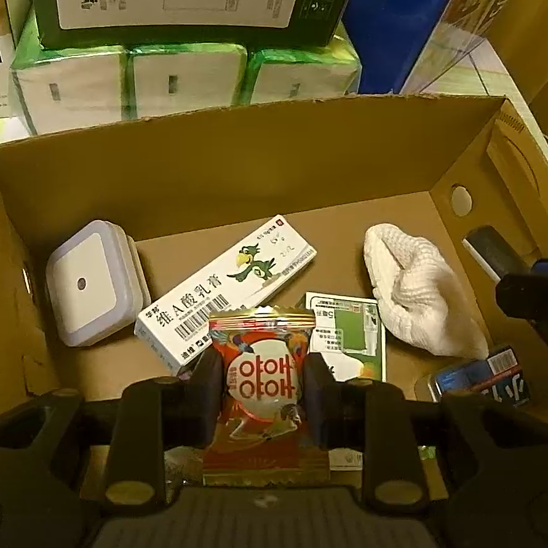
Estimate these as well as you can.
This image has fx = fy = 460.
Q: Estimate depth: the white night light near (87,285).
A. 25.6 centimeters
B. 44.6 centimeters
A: A. 25.6 centimeters
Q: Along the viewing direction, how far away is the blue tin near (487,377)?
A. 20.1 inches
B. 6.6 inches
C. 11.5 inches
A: C. 11.5 inches
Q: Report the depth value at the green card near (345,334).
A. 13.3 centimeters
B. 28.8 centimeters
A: B. 28.8 centimeters
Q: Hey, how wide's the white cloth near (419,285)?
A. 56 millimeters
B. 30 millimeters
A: A. 56 millimeters
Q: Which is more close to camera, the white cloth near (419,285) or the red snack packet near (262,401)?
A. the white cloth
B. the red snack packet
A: B. the red snack packet
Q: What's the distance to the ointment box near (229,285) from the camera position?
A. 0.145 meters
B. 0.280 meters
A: B. 0.280 meters
